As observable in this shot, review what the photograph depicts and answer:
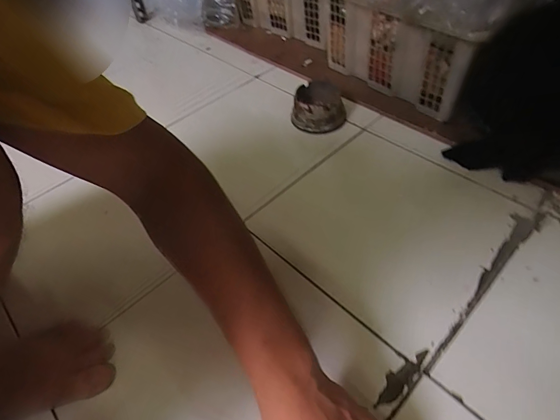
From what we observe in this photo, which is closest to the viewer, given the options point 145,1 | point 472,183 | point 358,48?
point 472,183

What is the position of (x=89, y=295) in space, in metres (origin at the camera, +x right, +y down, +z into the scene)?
(-0.260, 0.117, 0.481)

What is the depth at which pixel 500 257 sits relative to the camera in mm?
461

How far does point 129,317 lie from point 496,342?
430mm

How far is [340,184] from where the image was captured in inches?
24.07

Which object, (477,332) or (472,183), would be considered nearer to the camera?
(477,332)

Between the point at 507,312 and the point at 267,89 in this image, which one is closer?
the point at 507,312

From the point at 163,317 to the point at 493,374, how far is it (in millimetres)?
375

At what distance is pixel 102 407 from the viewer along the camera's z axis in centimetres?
37.4

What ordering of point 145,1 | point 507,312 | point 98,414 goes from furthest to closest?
point 145,1, point 507,312, point 98,414

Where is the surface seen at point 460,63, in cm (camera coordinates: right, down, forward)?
(28.8, -23.3, 56.1)

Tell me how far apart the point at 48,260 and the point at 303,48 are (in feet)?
2.478

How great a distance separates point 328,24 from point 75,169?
0.672 m

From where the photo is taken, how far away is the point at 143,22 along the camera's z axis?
110.7cm

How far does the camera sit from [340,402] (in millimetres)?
276

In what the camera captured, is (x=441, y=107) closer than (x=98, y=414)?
No

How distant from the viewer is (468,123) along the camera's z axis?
0.633 meters

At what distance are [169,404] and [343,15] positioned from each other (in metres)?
0.723

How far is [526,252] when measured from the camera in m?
0.460

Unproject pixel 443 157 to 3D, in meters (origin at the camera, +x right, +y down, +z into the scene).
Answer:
(0.272, -0.088, 0.588)

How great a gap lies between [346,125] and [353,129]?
1.7 centimetres

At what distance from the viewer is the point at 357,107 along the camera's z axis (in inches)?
28.35

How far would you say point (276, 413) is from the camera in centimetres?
25.9
